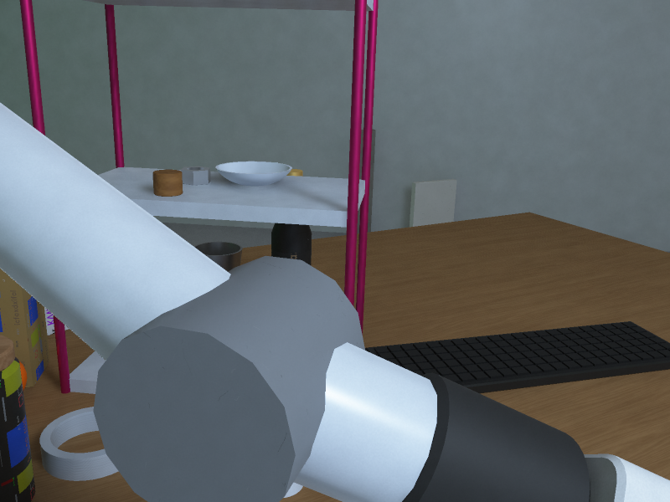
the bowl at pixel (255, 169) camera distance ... 0.82 m
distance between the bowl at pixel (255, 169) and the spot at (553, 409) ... 0.47 m
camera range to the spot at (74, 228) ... 0.25 m
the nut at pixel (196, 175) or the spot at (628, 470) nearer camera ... the spot at (628, 470)
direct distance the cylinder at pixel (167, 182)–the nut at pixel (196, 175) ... 0.07 m
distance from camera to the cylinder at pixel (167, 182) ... 0.69 m
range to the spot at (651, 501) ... 0.24 m
